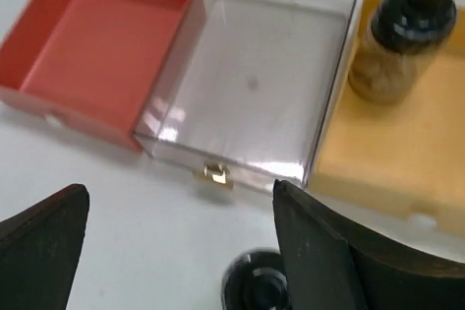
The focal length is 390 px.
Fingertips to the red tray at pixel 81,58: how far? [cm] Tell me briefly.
36.0 cm away.

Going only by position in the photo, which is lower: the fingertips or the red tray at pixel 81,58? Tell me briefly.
The fingertips are lower in the photo.

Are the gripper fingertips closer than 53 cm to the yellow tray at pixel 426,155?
Yes

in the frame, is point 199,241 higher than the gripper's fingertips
No.

